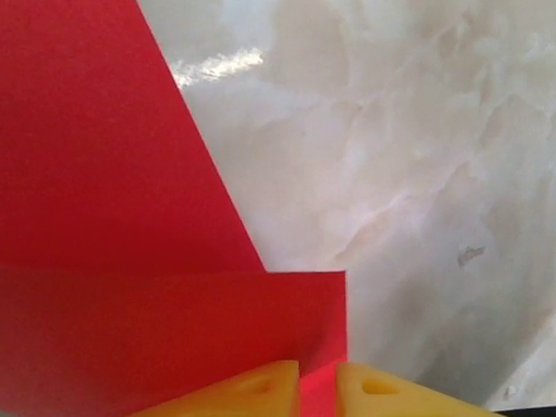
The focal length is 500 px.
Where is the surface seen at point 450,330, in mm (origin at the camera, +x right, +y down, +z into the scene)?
(57, 40, 160)

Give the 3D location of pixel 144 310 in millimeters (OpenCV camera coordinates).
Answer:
(-22, 17, 86)

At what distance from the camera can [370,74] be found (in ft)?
0.40

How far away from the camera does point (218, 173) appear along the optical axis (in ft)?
0.34

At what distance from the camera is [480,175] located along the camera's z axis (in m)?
0.16

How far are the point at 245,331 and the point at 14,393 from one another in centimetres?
4.0

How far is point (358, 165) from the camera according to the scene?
126 mm

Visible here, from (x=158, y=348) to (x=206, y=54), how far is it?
5.6 centimetres

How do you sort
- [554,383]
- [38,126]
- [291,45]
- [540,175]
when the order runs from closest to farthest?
[38,126] < [291,45] < [540,175] < [554,383]

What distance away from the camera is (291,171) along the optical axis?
4.50 inches

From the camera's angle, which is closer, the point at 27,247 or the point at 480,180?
the point at 27,247

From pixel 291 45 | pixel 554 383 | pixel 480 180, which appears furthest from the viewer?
pixel 554 383

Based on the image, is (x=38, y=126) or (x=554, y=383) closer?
(x=38, y=126)

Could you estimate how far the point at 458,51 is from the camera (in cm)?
14.0

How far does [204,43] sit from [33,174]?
4.0 cm

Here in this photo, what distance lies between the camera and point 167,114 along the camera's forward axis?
0.10 m

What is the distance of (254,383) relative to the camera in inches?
3.21

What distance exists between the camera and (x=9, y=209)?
3.29 inches

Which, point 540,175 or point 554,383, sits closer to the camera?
point 540,175

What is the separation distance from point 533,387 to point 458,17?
15.5cm

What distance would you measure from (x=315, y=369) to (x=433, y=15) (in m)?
0.10

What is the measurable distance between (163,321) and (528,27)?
0.15 metres

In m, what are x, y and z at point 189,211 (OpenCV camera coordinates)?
(-0.017, 0.000, 0.100)
